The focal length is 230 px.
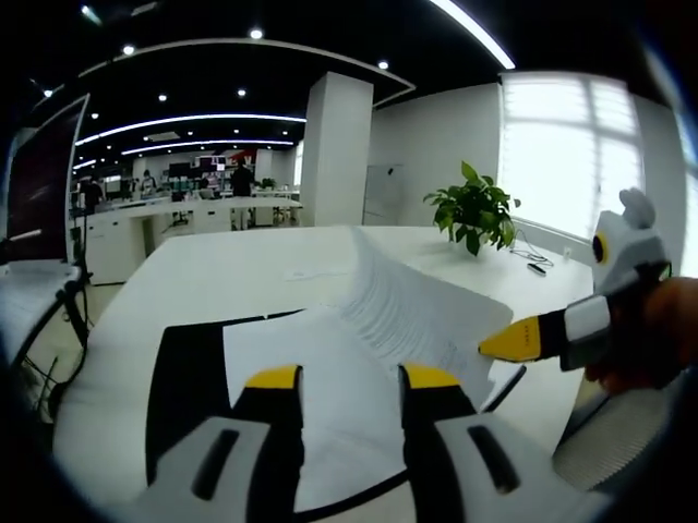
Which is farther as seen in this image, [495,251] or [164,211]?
[164,211]

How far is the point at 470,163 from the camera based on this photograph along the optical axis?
2.327 m

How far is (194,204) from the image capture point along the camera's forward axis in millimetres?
2105

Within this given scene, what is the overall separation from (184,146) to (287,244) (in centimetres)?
692.0

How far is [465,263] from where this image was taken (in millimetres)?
771

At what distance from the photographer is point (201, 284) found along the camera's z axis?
43.9cm

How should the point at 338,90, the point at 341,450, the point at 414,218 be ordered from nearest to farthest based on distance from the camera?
the point at 341,450 < the point at 338,90 < the point at 414,218

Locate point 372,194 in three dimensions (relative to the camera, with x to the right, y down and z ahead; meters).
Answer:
(0.349, -1.107, 3.707)

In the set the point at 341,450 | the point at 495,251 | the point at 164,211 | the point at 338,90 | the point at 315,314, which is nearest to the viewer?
the point at 341,450

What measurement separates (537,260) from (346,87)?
2.952m

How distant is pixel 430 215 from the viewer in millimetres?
2937

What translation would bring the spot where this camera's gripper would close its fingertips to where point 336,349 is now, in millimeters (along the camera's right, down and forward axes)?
(-24, 63, 182)

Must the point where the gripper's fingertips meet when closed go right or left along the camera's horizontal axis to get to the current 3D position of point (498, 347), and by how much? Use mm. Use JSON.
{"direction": "right", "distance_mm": 92}

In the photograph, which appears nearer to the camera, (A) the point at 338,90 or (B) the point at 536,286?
(B) the point at 536,286

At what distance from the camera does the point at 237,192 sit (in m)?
3.973

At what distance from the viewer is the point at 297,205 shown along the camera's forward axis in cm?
239.8

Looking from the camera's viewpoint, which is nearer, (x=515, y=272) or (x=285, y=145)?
(x=515, y=272)

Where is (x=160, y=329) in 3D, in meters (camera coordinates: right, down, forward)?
(-0.316, 0.114, 0.270)

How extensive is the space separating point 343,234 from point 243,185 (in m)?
3.891

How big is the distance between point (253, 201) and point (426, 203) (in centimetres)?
229.8

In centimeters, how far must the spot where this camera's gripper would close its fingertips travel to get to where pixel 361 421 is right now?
12.6

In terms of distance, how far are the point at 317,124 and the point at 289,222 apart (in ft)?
8.161

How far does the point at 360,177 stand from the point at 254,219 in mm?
2666

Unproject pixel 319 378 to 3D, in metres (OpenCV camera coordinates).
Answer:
(-0.039, 0.140, 0.245)

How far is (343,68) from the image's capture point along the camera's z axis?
245.3 centimetres

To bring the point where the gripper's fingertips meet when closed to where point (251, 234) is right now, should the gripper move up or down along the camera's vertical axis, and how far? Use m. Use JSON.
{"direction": "up", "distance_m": 0.170}

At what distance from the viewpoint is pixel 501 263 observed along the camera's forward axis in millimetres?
825
